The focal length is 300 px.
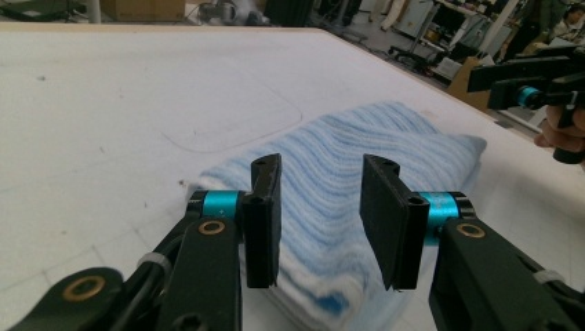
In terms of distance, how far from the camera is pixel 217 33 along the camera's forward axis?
0.435 m

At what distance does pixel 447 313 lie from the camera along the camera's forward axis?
6.4cm

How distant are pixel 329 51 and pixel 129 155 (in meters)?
0.419

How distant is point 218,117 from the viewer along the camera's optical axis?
0.862 ft

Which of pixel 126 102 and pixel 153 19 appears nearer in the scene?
pixel 126 102

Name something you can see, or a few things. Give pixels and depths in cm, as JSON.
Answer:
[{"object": "towel", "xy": [345, 166], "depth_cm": 23.7}]

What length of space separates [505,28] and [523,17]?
1.638 feet

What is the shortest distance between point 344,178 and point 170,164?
12.3cm

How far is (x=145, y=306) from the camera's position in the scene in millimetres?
54

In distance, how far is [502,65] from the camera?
276 millimetres

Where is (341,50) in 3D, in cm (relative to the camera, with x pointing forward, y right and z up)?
(56.3, 9.2, 21.7)

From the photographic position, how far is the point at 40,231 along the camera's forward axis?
0.143 m

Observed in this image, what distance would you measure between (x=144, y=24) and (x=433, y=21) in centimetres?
356.2

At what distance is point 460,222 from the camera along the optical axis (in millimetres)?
69

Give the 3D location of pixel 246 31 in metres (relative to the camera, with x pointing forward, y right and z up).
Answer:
(0.528, -0.082, 0.238)

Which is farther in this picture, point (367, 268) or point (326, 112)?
point (326, 112)

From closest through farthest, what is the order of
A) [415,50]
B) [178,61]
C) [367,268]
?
[367,268] → [178,61] → [415,50]

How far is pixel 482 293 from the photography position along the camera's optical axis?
0.165ft
